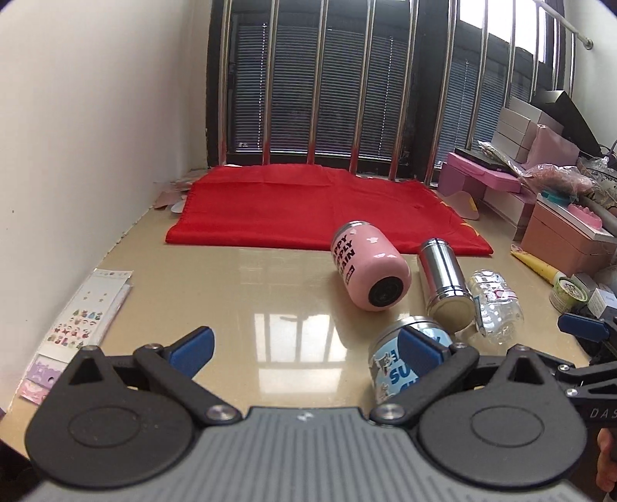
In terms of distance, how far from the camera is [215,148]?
2.802 ft

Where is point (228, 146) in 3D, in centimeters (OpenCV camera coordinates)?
(-24.0, -34.1, 81.5)

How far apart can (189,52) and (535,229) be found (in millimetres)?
1084

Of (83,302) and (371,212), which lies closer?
(83,302)

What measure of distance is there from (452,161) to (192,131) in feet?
2.77

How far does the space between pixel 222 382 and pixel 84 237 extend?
0.33 meters

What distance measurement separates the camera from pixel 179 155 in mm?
778

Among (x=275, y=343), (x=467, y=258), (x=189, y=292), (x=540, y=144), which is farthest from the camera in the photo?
(x=540, y=144)

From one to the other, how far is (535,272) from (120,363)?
69.6 cm

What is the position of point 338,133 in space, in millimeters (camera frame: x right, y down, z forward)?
(98, -382, 829)

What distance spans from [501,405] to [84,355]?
0.413 feet

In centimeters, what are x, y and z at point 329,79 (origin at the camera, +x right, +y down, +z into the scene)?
(6.8, -52.4, 73.4)

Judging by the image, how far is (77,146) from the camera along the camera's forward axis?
0.31 m

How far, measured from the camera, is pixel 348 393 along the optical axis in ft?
0.86

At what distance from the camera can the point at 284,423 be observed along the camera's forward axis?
56 mm

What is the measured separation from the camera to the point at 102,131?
1.216 ft

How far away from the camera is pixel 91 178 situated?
1.195 feet

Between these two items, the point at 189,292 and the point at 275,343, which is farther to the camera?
the point at 189,292

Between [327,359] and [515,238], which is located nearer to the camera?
[327,359]

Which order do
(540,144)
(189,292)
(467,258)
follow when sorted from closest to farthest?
1. (189,292)
2. (467,258)
3. (540,144)

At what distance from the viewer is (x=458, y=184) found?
764 mm

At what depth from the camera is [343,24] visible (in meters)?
0.64

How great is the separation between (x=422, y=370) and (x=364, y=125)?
2.887 feet
